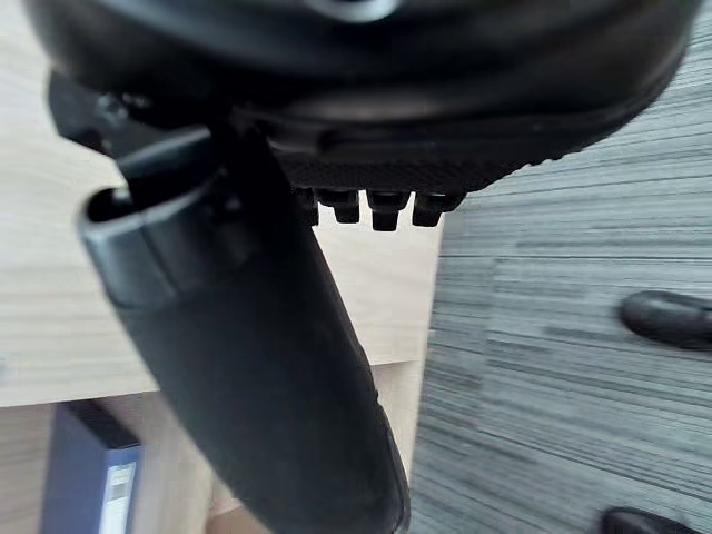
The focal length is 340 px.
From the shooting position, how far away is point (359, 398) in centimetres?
6.6

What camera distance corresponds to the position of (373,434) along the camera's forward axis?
68mm

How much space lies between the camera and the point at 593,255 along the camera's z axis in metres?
0.54

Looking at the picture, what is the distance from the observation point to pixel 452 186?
81 mm

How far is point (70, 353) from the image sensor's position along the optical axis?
0.722ft

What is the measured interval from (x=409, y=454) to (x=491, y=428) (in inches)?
6.85

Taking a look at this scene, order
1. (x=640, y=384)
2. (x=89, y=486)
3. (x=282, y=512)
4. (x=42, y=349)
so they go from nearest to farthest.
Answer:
(x=282, y=512), (x=42, y=349), (x=89, y=486), (x=640, y=384)

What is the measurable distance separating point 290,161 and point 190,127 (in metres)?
0.02

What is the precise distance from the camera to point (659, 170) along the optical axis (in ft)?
1.66

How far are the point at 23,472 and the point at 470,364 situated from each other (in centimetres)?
72.8

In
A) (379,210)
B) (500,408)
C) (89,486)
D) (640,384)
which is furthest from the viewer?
(500,408)

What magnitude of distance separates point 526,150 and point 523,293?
59.7 cm

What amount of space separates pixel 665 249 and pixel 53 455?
0.94 meters

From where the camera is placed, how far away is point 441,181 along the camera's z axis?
78 millimetres

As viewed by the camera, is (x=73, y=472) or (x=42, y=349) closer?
(x=42, y=349)

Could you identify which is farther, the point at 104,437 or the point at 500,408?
the point at 500,408

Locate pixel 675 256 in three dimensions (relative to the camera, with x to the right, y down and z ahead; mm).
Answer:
(452, -19, 482)

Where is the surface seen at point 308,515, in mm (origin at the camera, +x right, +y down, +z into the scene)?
(-11, 49, 67)

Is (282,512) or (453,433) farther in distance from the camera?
(453,433)

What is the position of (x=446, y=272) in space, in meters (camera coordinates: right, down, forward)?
(0.171, 0.004, 0.687)

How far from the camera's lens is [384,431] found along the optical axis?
0.240 feet

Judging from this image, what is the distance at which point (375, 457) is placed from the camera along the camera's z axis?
0.07 metres

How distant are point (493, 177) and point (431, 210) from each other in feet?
0.15
